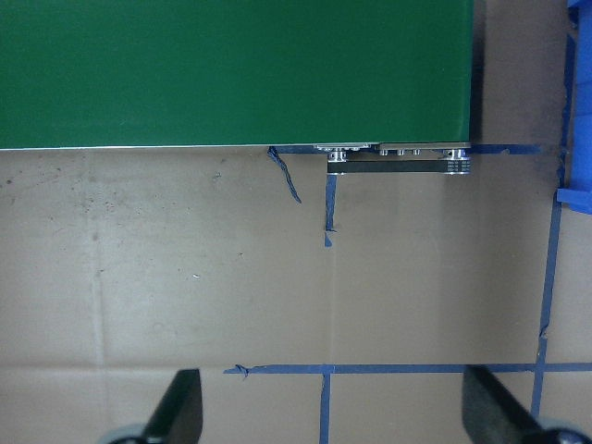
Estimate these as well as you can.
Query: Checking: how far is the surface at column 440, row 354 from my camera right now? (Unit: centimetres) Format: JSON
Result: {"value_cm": 47.3}
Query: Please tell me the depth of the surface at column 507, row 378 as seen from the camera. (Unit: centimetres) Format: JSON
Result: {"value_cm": 47.9}
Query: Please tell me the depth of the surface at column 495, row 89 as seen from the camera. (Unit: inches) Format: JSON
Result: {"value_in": 17.0}
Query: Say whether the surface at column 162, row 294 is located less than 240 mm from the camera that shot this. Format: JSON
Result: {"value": false}
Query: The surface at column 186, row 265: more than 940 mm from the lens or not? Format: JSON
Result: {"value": false}
